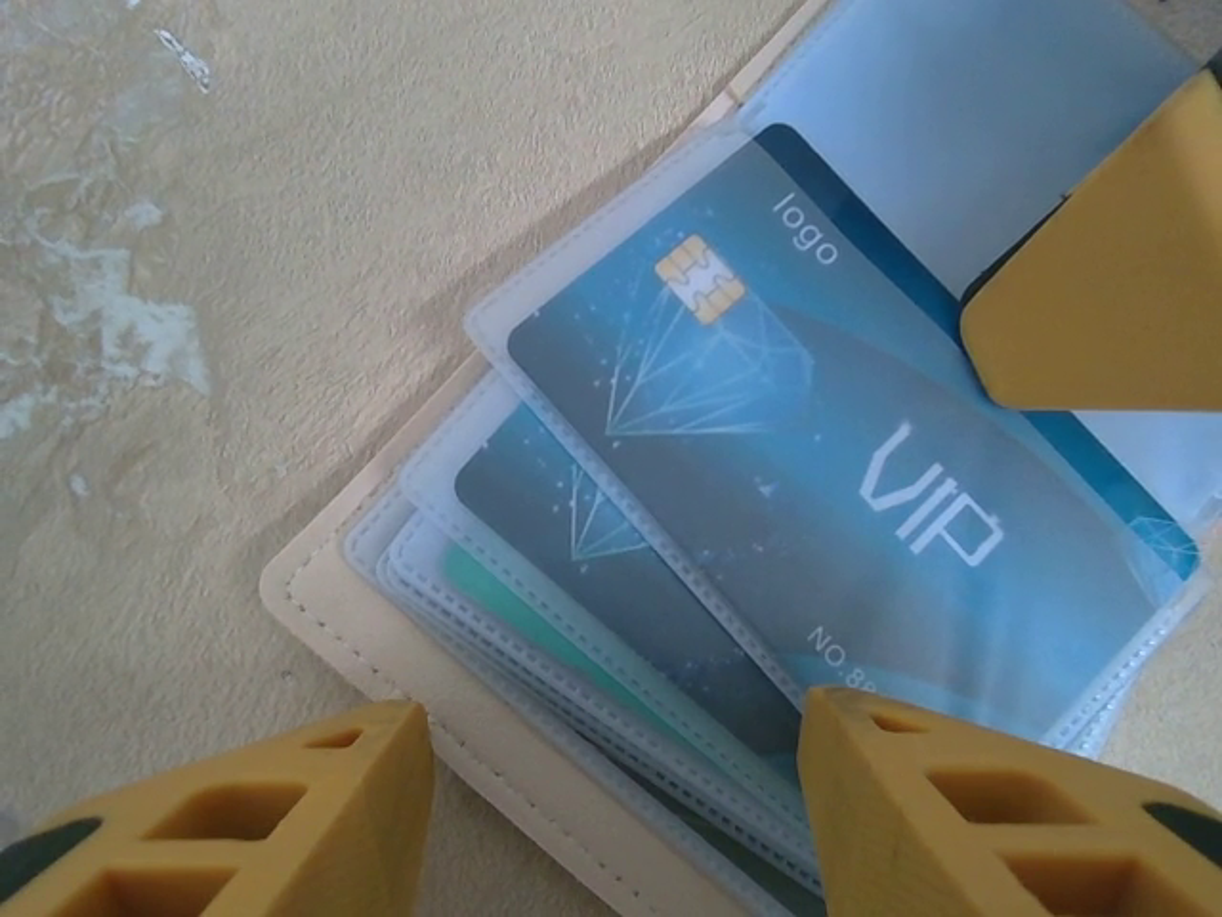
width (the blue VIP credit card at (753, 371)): 5.1 cm
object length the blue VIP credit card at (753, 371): 9.0 cm
